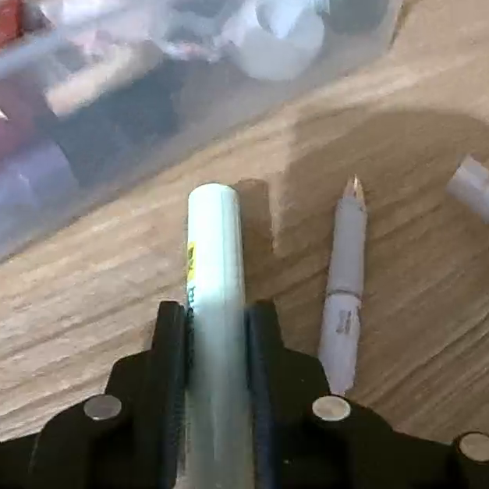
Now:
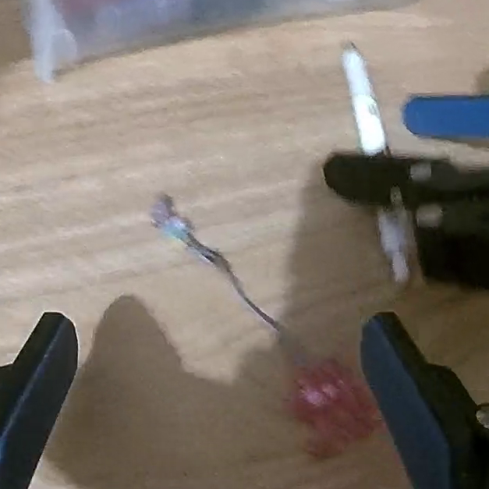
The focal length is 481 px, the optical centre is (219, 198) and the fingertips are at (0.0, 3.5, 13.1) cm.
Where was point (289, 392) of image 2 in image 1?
out of view
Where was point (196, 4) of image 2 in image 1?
[78, 164]
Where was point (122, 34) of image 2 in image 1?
out of view
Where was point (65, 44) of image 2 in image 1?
out of view
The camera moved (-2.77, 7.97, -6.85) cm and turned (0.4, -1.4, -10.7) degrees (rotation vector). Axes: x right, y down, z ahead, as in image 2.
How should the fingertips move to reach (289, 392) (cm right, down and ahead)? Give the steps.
Same point in image 1: out of view, so can't triangulate
Estimated depth ≈ 13.2 cm
Right of the camera ≈ 2.1 cm
Down from the camera ≈ 5.7 cm
Offset = (right, down, depth) − fingertips = (2.1, 5.7, 13.2) − (0.0, 3.5, 13.1) = (2.1, 2.2, 0.1) cm
Is that point where the fingertips would close? no
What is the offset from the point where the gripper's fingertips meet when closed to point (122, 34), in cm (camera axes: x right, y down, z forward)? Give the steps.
Same point in image 1: out of view, so can't triangulate
Estimated depth ≈ 21.7 cm
Right of the camera ≈ -4.6 cm
Down from the camera ≈ -7.8 cm
Offset = (right, down, depth) − fingertips = (-4.6, -7.8, 21.7) − (0.0, 3.5, 13.1) = (-4.6, -11.3, 8.6) cm
Is that point where the fingertips would close? no
